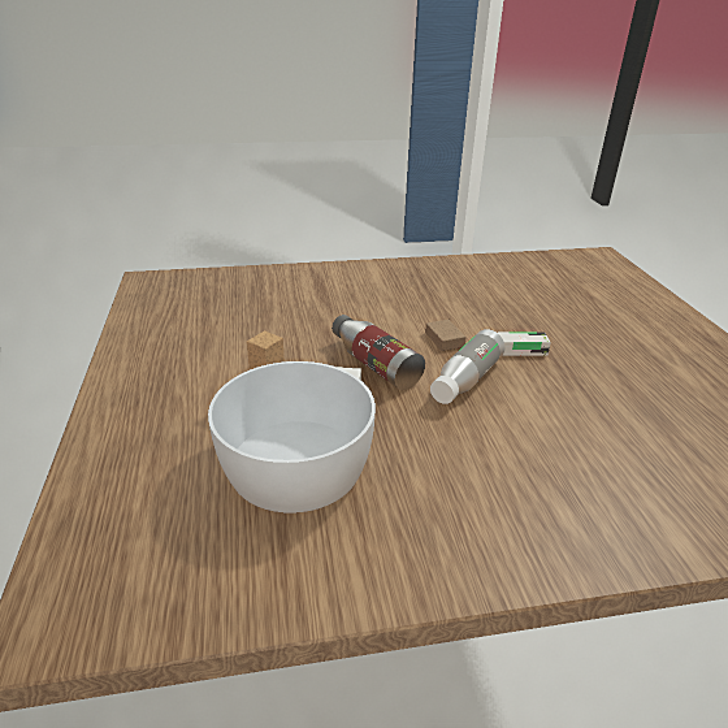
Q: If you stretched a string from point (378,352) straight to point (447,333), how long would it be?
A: About 13.2cm
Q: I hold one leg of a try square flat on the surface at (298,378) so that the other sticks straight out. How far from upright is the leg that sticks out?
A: About 86°
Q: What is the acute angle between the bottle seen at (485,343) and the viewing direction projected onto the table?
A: About 34°
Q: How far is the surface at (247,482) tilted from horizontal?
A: About 81°
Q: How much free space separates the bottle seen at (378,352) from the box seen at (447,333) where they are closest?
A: About 6.7cm
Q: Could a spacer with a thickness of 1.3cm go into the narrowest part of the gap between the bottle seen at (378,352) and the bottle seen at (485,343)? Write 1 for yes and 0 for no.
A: 1
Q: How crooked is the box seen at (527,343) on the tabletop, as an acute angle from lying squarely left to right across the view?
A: About 2°
